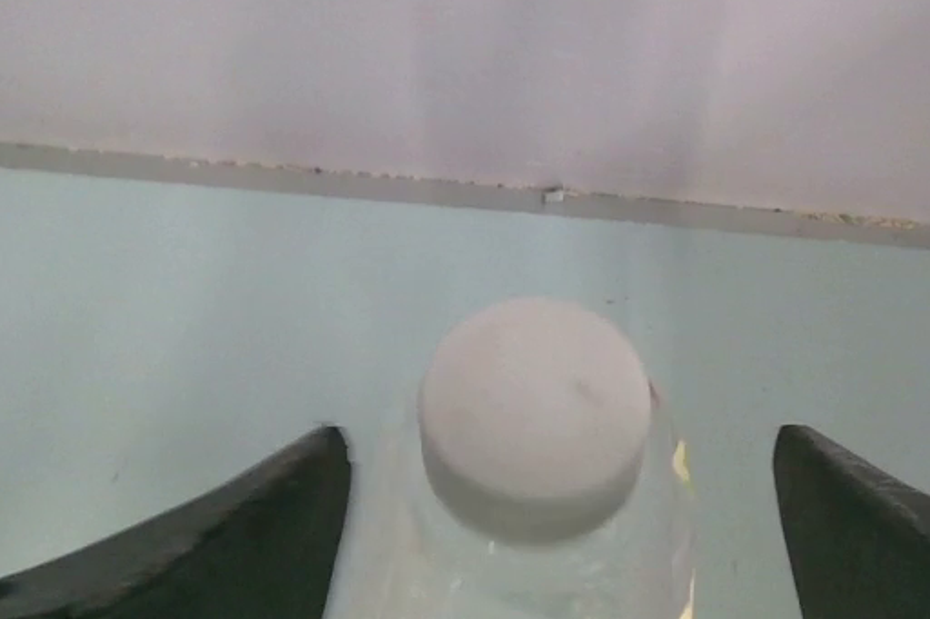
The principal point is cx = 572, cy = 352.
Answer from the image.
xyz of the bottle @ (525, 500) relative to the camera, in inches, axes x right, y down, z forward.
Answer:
(-0.3, 0.9, 4.8)
